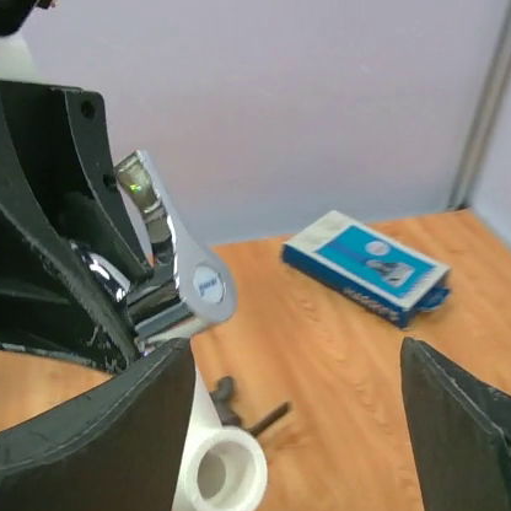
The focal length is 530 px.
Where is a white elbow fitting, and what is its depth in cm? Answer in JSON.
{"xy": [221, 479], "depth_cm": 19.6}
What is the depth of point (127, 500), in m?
0.094
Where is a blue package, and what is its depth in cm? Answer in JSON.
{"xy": [340, 252], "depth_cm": 68.7}
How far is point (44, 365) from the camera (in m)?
0.545
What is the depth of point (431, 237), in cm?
79.0
